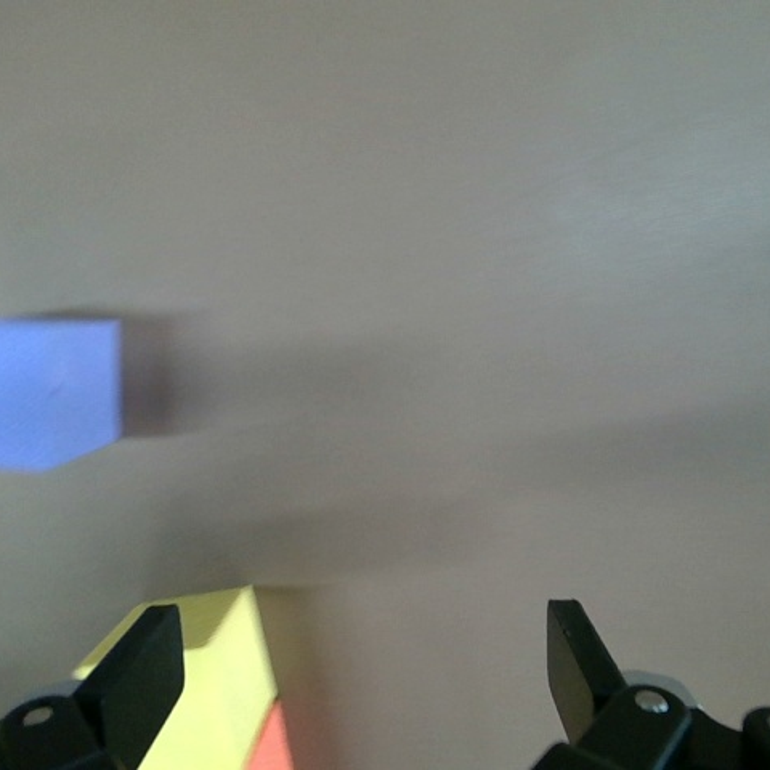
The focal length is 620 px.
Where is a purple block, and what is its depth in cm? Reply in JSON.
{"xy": [2, 393], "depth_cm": 24.8}
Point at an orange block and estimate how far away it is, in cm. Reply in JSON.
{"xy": [268, 746], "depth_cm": 31.0}
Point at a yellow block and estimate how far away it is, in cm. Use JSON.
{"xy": [215, 722], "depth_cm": 26.2}
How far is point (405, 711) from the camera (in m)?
0.32
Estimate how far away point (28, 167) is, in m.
0.29
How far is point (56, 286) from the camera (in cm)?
30.2
